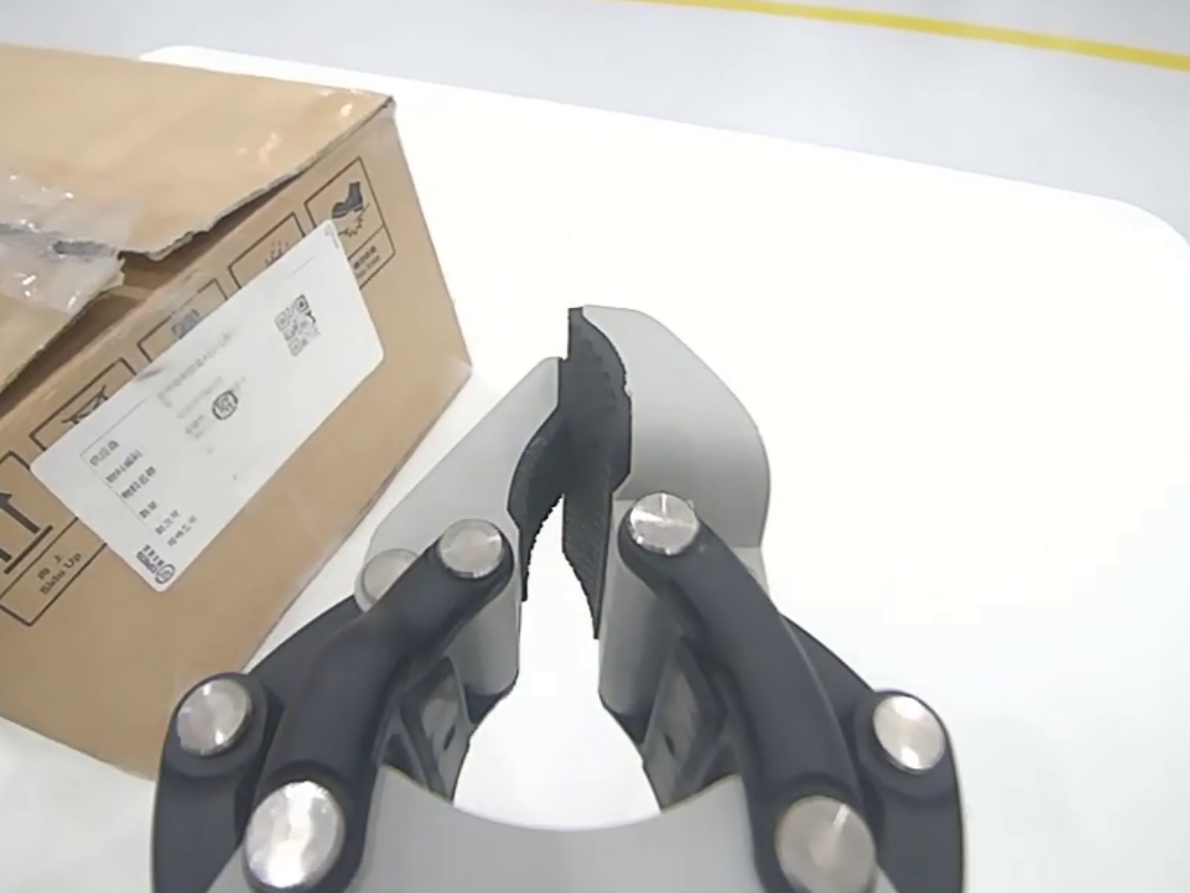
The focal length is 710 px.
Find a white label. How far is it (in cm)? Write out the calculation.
Location: (182, 446)
Edge pixels: (94, 531), (353, 272)
Apparent size = sqrt((353 - 94)**2 + (531 - 272)**2) = 366 px
Physical size ~ 12.6 cm
Depth = focal length * physical size / apparent size = 710 * 12.6 / 366 = 24.4 cm
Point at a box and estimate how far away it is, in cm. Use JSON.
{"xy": [32, 387], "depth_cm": 19.4}
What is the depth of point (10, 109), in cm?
31.8
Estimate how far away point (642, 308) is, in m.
0.419
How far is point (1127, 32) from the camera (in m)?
1.842
